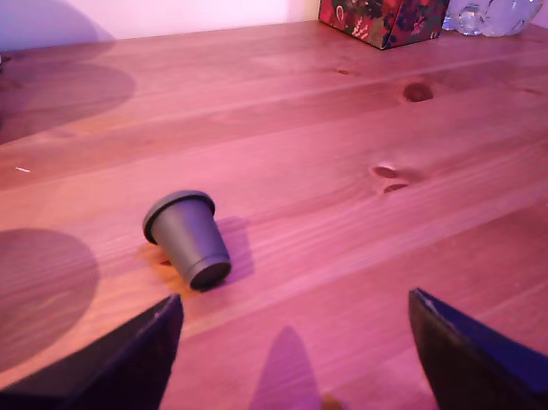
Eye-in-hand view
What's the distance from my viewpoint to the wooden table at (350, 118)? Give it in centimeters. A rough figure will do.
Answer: approximately 35 centimeters
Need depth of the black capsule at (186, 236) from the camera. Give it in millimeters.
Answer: approximately 195 millimeters
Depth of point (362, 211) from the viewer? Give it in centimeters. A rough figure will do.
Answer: approximately 26 centimeters
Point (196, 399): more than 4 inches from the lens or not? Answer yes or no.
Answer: yes
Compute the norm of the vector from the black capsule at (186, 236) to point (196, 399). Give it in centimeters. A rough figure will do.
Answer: approximately 7 centimeters
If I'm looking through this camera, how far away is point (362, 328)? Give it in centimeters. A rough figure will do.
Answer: approximately 19 centimeters
